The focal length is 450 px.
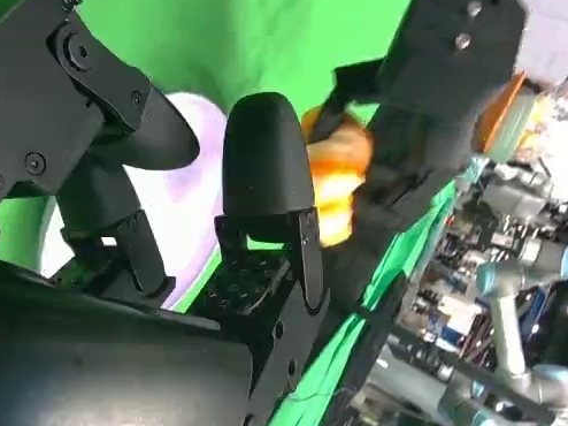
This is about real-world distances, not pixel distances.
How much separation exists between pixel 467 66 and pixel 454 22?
2.1 centimetres

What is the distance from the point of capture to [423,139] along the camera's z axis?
0.838ft

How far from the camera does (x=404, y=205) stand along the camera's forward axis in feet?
0.905

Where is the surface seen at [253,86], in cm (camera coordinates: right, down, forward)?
(-2.6, -10.4, 37.8)

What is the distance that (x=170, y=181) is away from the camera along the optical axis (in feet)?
1.053

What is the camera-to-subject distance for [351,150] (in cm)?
26.8

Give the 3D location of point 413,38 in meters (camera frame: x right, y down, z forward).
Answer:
(0.061, -0.083, 0.223)

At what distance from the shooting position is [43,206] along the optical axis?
0.789 ft

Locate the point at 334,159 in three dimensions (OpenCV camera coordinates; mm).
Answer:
(28, -30, 262)

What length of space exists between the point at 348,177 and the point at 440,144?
0.052 metres

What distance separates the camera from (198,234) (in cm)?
37.0

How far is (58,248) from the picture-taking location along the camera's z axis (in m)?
0.240

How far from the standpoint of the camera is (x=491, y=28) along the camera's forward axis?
223mm

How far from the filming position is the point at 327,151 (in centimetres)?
26.3
